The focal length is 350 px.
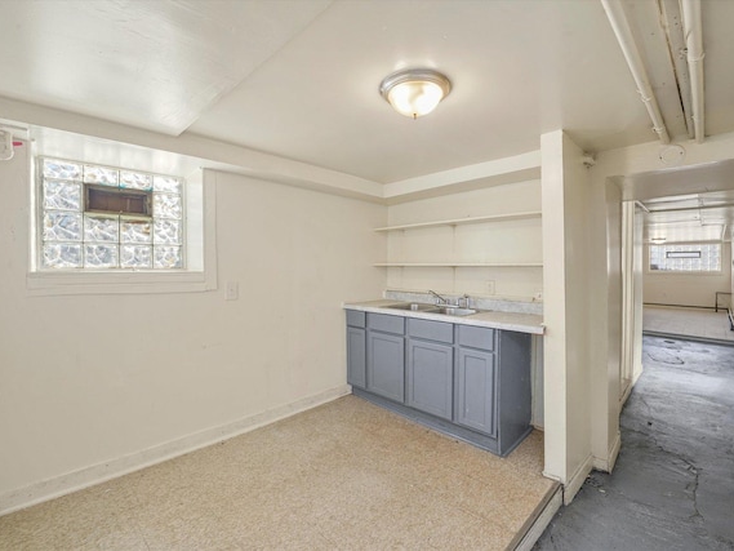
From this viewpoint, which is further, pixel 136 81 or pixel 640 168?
pixel 640 168

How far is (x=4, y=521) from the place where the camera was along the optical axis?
1.86 metres

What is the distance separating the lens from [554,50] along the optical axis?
134 centimetres

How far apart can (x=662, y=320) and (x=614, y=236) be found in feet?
23.1

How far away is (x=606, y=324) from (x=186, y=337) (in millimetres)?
2964

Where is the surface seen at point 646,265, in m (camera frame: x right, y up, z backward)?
(7.99, 0.29, -9.77)

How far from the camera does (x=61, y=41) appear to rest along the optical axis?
133 centimetres

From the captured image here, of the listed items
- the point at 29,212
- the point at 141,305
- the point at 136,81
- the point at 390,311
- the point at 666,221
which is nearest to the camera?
the point at 136,81

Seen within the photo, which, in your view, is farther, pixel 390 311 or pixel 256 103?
pixel 390 311

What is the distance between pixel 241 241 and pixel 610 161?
2.73 m

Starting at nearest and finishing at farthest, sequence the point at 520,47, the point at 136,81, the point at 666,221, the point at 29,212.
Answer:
1. the point at 520,47
2. the point at 136,81
3. the point at 29,212
4. the point at 666,221

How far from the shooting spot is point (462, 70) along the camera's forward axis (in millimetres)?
1510

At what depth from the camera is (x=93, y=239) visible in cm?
235

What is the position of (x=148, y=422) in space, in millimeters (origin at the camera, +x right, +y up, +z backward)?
(-1451, -982, -2387)

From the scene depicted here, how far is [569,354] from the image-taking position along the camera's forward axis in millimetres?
2098

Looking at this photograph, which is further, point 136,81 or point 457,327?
point 457,327

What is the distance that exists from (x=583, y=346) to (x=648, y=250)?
10028 mm

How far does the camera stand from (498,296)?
3.11 metres

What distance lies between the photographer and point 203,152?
2371 millimetres

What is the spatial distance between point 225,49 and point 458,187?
225cm

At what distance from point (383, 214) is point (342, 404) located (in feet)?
6.71

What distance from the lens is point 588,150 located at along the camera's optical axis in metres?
2.31

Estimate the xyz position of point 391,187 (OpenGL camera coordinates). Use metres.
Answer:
(0.25, 0.88, -3.52)
